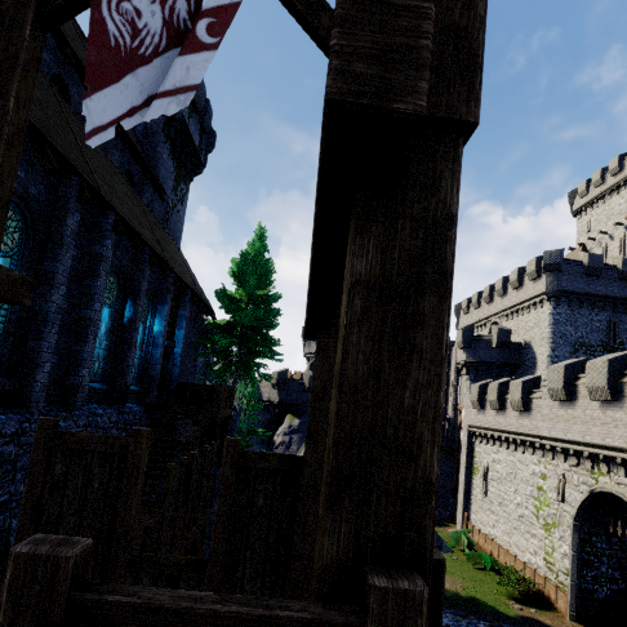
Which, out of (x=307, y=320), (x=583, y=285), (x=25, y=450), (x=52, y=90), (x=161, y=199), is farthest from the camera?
(x=583, y=285)

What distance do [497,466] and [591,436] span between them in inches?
406

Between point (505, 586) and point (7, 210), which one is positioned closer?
point (7, 210)

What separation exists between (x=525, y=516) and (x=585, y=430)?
7.85 metres

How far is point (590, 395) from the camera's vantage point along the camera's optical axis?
18.5 meters

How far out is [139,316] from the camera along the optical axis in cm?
1547

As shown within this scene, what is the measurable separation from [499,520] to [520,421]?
23.8ft

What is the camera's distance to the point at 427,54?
109 centimetres

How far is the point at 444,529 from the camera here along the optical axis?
30.4m

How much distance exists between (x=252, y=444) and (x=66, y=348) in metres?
12.2

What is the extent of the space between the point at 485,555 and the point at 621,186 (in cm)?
4298

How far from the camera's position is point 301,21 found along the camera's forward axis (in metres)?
5.12

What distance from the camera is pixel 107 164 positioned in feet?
50.8

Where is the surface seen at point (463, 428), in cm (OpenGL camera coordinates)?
(1232, -958, -3280)

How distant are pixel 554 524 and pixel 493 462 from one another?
24.6 ft

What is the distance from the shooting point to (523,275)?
130 feet

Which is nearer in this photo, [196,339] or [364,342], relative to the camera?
[364,342]

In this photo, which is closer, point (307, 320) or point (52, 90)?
point (307, 320)

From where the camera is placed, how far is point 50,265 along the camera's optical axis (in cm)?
1038

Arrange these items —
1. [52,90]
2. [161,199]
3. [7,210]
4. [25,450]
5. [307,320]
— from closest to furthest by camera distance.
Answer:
[307,320] → [7,210] → [25,450] → [52,90] → [161,199]

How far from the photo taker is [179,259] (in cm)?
2267

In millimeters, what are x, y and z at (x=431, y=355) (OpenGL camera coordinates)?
(376, -139, -1297)

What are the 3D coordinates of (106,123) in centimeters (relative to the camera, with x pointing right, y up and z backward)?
(-216, 196, -457)
